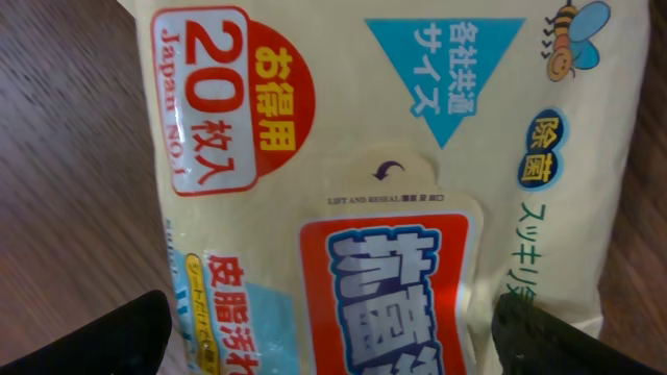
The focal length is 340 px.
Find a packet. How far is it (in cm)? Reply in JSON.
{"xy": [392, 134], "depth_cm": 7.3}
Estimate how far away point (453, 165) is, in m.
0.076
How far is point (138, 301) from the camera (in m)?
0.083
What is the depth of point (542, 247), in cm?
8.7
